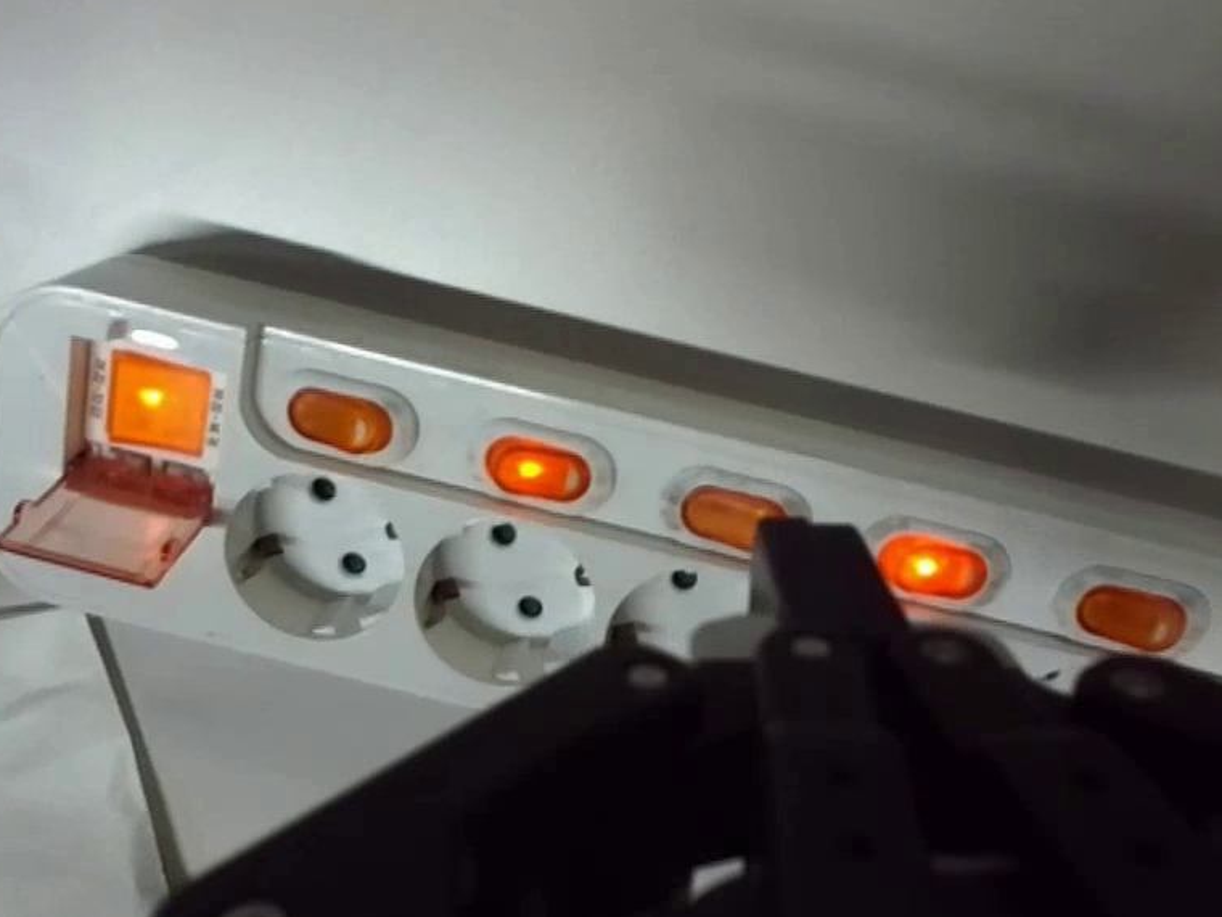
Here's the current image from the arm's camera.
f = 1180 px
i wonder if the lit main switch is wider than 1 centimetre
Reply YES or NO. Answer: YES.
